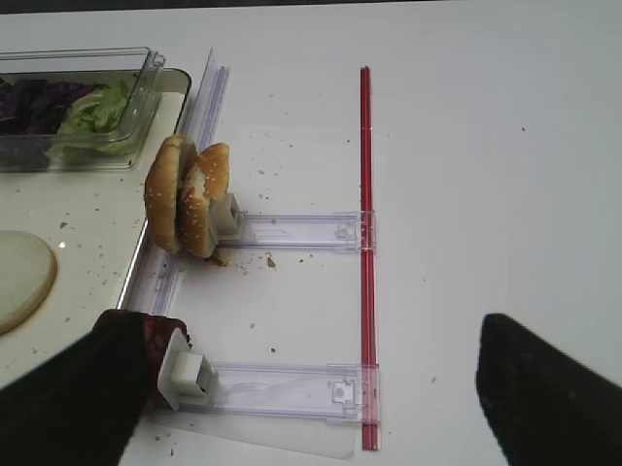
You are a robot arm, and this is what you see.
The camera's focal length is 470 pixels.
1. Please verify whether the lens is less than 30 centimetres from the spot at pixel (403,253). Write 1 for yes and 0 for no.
0
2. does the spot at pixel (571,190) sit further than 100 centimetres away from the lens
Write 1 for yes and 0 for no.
0
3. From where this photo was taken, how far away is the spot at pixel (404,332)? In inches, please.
The camera is 13.8 inches from the spot at pixel (404,332).
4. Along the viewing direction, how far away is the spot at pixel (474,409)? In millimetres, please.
About 317 millimetres.
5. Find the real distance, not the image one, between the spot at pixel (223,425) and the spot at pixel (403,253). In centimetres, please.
Around 18.8 centimetres.
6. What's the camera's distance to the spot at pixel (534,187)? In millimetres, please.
The depth is 425 millimetres.
